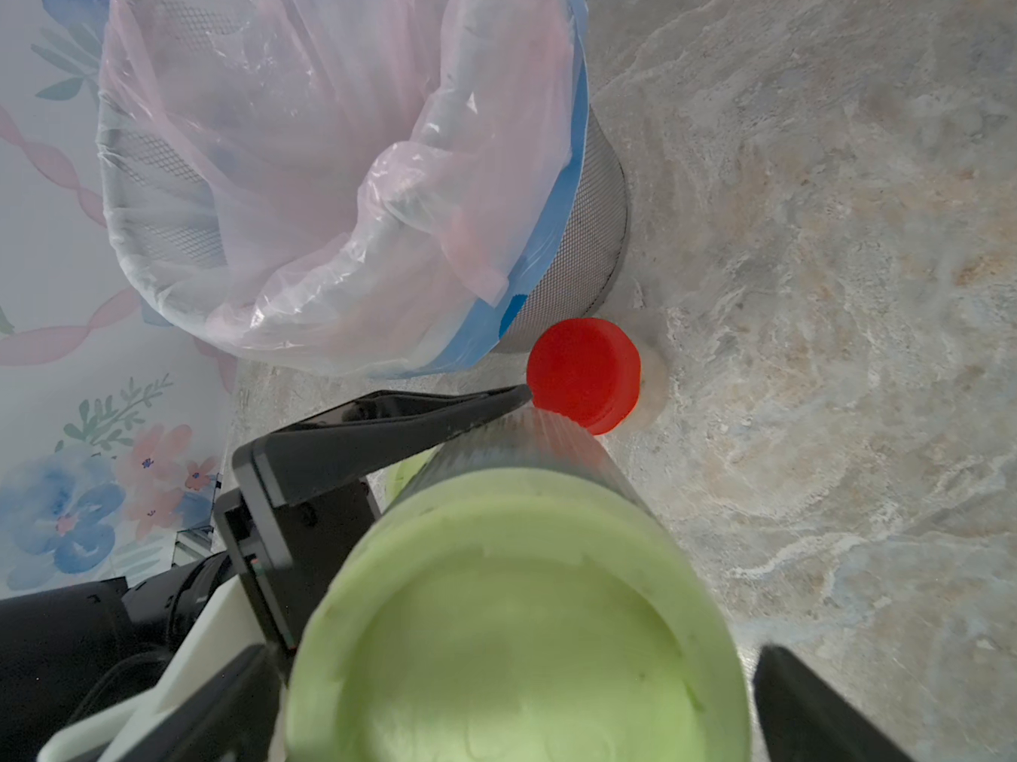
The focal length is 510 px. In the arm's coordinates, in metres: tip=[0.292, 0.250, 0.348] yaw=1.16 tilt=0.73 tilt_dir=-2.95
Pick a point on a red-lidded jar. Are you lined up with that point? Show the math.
Red-lidded jar: at (582, 373)
Where the gripper would land, going straight down: (526, 672)
Offset right in the image ≈ -0.066 m, after correcting for the viewing angle (in raw pixels, the point is right of the landing spot)
Offset up in the image ≈ 0.084 m
Image right, in the arm's axes = (cos(yaw), sin(yaw)) = (cos(1.16), sin(1.16)) = (0.399, 0.917)
Image up, in the arm's axes = (-sin(yaw), cos(yaw)) = (-0.917, 0.399)
Move = offset right * image right + offset up * image up = -0.066 * (0.399, 0.917) + 0.084 * (-0.917, 0.399) = (-0.103, -0.027) m
Target = tip + move = (0.292, 0.250) + (-0.103, -0.027) = (0.189, 0.223) m
Length of the move = sqrt((-0.103)^2 + (-0.027)^2) = 0.106 m
Lined up (within 0.02 m)? 0.106 >= 0.02, so no
